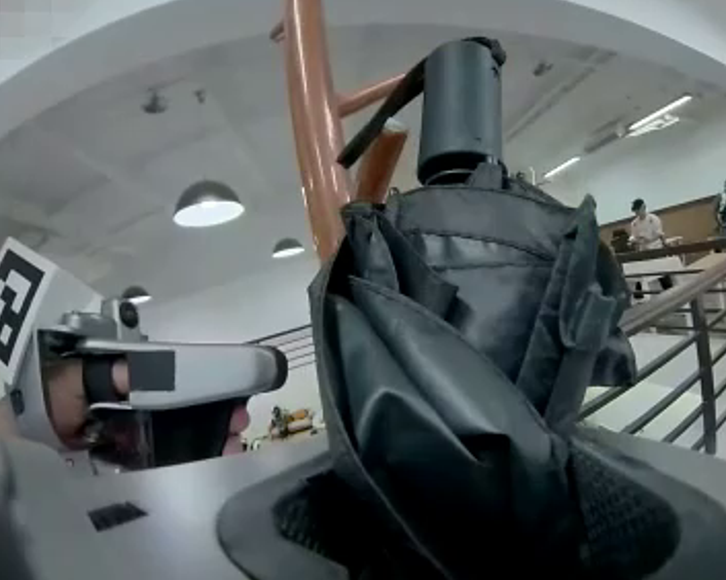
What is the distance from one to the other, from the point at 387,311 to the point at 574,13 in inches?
66.53

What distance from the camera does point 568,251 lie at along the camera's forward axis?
0.077m

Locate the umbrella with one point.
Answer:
(459,340)

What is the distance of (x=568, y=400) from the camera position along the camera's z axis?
74 millimetres

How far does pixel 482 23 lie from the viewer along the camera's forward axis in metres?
0.992

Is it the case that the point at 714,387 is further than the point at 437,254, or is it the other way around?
the point at 714,387

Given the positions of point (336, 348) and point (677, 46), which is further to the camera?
point (677, 46)

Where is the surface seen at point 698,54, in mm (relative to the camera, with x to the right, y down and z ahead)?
(1916, -1525, 852)

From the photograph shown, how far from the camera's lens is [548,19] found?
92.2 centimetres

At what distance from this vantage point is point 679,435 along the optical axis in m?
0.776

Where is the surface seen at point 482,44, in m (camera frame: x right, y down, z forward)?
(0.044, -0.110, 0.107)

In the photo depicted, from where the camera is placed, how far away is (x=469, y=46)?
10.7cm

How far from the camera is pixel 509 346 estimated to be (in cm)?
8.4

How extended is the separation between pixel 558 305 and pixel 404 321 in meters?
0.045

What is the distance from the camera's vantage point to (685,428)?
30.66 inches

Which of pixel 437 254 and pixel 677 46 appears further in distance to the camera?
pixel 677 46

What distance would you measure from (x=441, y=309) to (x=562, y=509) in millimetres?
72

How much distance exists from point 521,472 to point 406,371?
0.137 ft
